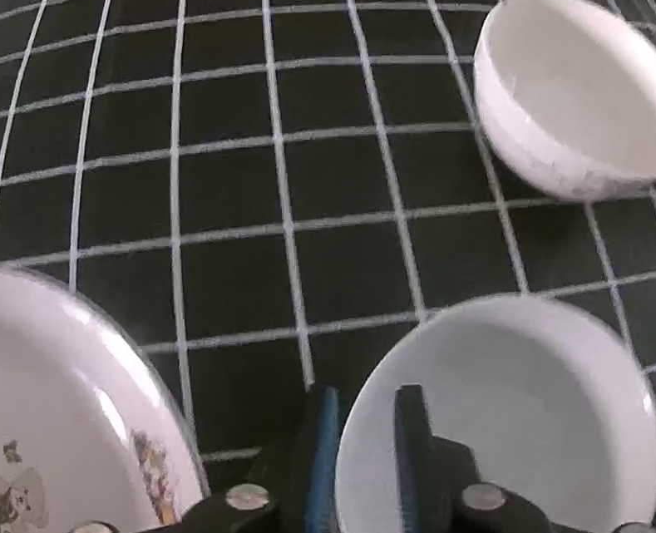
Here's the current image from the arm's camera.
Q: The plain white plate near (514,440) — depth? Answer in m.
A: Looks like 0.16 m.
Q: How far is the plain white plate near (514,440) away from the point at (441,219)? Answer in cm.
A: Roughly 11 cm in a straight line.
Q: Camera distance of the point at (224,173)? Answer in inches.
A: That's 9 in.
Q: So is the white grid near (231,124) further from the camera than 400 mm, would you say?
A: nope
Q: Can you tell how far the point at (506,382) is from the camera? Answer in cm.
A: Around 16 cm.
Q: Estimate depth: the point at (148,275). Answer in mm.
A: The camera is 216 mm from the point at (148,275).
